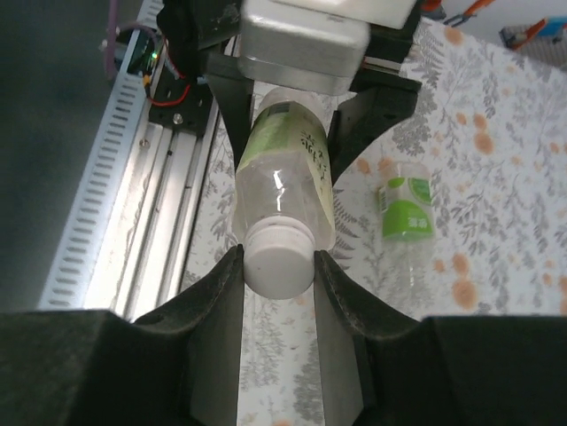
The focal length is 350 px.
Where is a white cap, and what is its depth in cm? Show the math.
Location: (278, 243)
Opposite edges: (244, 257), (313, 257)
Apparent size = 313 - 244 = 69 px
Actual size ≈ 2.7 cm
Depth = focal length · actual size / apparent size = 350 · 2.7 / 69 = 13.7 cm
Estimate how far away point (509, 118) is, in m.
0.618
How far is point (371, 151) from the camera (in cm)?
51.2
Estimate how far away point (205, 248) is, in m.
0.406
